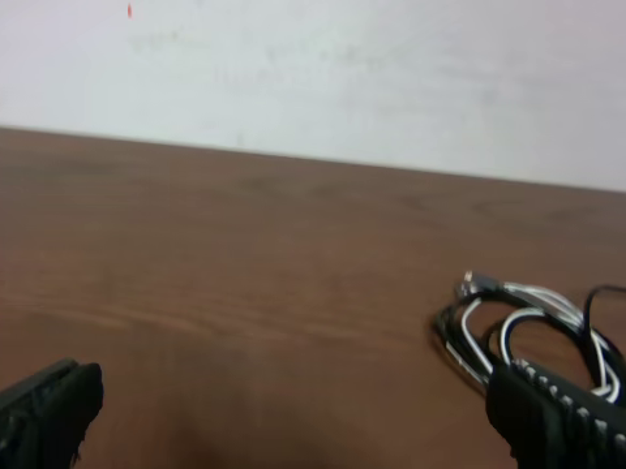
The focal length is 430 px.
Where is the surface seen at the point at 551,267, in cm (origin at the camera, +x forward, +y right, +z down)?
(44.5, 24.6, 3.5)

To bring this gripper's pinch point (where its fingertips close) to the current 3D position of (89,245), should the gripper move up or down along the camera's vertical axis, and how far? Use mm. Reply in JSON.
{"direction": "up", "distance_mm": 24}

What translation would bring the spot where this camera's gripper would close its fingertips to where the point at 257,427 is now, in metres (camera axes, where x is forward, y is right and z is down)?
(0.160, -0.029, 0.084)

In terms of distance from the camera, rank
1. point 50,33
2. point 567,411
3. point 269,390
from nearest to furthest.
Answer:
point 567,411
point 269,390
point 50,33

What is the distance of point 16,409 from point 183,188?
17.41 inches

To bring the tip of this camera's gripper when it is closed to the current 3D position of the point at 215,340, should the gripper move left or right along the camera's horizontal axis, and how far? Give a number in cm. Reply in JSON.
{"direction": "left", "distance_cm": 6.7}

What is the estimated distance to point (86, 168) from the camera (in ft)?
1.651

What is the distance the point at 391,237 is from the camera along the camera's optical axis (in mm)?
454

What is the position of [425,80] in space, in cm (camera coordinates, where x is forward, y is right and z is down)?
(54.4, 14.3, -19.7)

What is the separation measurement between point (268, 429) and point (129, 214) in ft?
0.912

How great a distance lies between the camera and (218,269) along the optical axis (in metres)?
0.374

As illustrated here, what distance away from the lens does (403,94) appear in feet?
1.813

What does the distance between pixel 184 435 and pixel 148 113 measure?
0.443m

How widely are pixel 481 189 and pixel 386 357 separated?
35.8cm

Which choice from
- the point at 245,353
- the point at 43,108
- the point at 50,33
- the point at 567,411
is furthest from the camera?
the point at 43,108

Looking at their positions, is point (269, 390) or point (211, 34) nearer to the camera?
point (269, 390)

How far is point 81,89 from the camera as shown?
0.540m

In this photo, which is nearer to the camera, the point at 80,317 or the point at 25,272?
the point at 80,317

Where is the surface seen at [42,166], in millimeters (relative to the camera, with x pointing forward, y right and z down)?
(496, -327, -83)

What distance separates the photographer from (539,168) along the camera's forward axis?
61.7cm

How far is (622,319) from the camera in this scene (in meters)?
0.388

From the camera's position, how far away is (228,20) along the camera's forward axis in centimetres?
49.7

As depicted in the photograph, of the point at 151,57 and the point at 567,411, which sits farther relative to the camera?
the point at 151,57

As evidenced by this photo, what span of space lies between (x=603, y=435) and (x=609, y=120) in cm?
65.1

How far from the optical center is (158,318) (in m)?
0.317

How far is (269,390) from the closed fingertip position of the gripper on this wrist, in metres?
0.197

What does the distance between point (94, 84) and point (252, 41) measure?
215 mm
